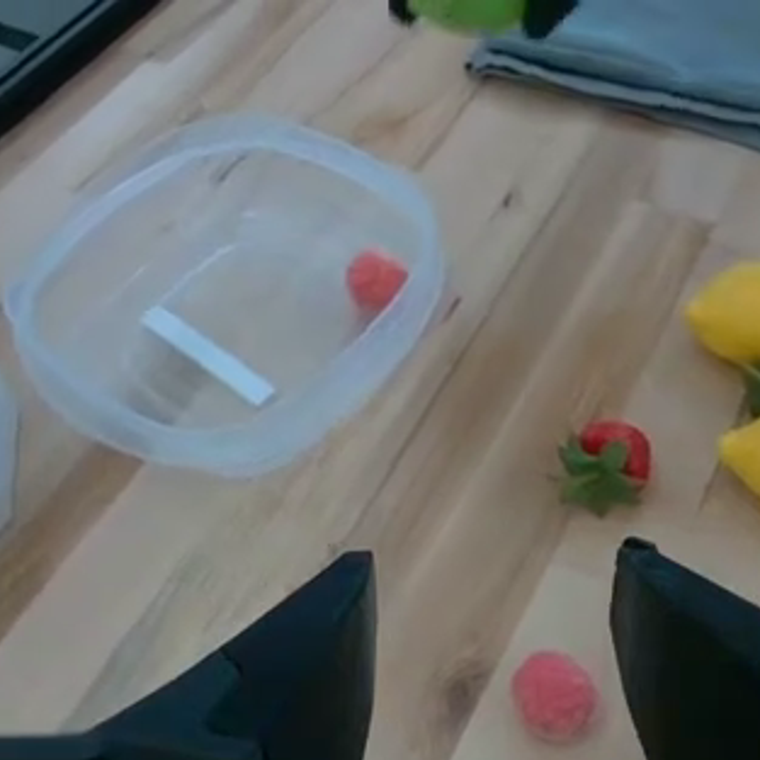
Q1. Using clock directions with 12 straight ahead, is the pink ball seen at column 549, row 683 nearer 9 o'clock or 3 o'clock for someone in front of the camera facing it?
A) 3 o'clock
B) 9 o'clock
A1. B

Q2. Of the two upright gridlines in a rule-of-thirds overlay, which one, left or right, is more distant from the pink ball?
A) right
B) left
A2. B

